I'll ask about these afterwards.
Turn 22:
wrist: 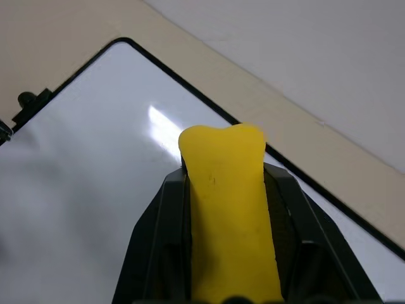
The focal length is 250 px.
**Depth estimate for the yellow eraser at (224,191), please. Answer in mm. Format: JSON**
{"answer_mm": 87}

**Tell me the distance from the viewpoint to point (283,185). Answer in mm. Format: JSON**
{"answer_mm": 80}

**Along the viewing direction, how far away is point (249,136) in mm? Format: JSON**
{"answer_mm": 102}

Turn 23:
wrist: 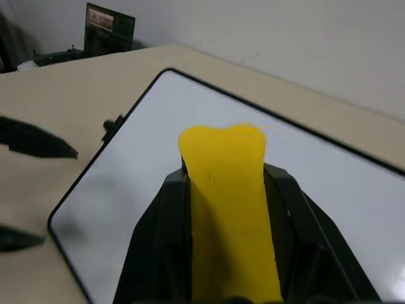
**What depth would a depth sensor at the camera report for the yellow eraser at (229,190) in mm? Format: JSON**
{"answer_mm": 89}

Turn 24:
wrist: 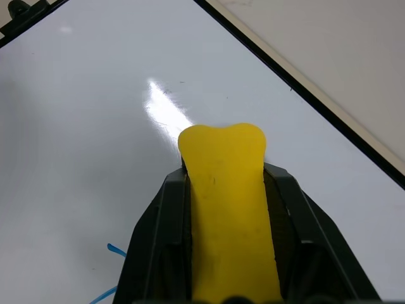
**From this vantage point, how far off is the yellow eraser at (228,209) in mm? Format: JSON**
{"answer_mm": 85}

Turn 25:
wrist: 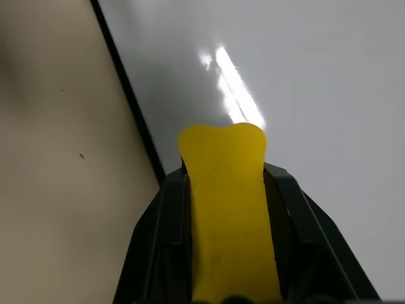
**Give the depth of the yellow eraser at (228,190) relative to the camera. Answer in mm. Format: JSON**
{"answer_mm": 85}

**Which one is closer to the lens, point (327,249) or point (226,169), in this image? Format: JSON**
{"answer": "point (327,249)"}

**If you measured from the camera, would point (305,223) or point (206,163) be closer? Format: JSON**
{"answer": "point (305,223)"}

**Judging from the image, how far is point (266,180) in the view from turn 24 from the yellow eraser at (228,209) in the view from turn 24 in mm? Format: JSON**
{"answer_mm": 17}

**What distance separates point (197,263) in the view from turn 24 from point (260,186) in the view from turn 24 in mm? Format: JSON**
{"answer_mm": 34}

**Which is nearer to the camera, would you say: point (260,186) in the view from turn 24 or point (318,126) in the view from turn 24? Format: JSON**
{"answer": "point (260,186) in the view from turn 24"}

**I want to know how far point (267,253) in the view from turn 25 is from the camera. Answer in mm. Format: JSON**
{"answer_mm": 76}

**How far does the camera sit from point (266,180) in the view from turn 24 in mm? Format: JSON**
{"answer_mm": 88}

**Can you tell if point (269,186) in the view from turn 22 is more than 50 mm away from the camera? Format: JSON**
{"answer": true}

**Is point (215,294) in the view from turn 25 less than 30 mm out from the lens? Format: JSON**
{"answer": false}

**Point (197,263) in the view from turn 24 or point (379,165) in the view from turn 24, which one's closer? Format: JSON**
{"answer": "point (197,263) in the view from turn 24"}

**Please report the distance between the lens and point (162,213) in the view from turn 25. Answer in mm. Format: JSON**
{"answer_mm": 69}

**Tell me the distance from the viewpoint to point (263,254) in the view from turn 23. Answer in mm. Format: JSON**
{"answer_mm": 81}

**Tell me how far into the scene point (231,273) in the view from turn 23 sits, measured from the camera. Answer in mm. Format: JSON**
{"answer_mm": 80}

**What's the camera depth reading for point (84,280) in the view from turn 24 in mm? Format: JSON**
{"answer_mm": 105}

